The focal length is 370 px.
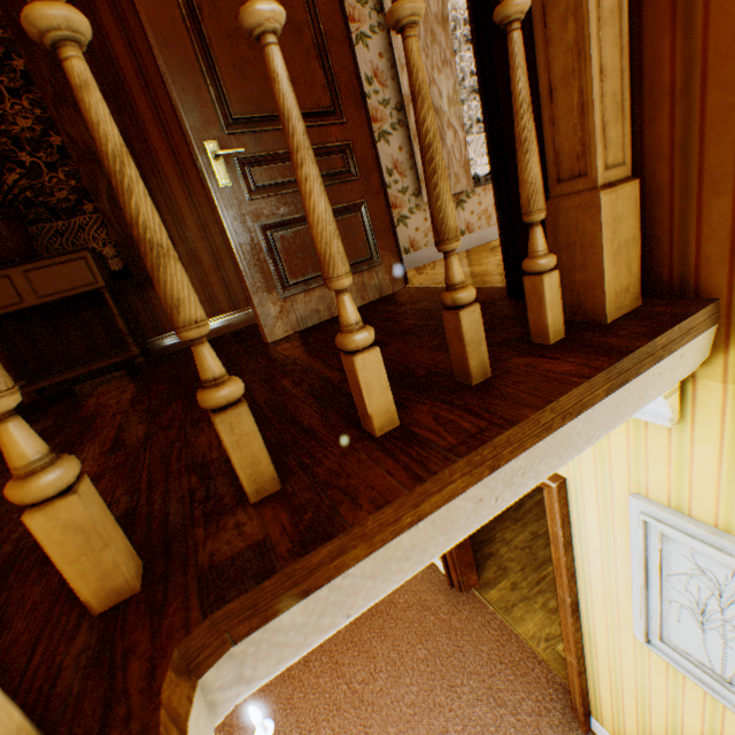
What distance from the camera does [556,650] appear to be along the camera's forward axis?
11.3ft

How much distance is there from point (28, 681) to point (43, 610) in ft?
0.55

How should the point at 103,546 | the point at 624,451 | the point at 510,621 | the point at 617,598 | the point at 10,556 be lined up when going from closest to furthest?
the point at 103,546
the point at 10,556
the point at 624,451
the point at 617,598
the point at 510,621

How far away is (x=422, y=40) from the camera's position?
140 inches

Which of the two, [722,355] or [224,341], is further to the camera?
[224,341]

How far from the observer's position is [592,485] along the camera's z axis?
1.95 meters

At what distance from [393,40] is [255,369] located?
3509 millimetres

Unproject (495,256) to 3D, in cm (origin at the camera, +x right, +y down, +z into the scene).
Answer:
(115, -99, 329)

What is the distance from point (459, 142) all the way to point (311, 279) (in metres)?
2.67

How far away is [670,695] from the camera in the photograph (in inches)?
80.6

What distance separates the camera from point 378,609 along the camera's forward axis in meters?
4.27

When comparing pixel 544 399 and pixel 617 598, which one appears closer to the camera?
pixel 544 399

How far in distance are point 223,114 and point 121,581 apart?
2.38 metres

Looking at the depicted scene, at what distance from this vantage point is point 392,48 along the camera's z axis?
355 centimetres

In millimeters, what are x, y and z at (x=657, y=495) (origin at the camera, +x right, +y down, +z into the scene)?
(1299, 574, 1646)

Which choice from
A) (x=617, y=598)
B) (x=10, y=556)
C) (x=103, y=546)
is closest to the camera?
(x=103, y=546)

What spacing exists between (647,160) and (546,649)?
4099mm

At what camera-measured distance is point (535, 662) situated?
3393 mm

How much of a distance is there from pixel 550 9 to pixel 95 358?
3.24 meters

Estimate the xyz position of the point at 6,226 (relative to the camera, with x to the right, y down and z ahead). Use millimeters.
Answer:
(-2127, -828, 2164)

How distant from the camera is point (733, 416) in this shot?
1.28 meters

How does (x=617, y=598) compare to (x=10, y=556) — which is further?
(x=617, y=598)

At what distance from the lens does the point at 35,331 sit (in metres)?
2.73
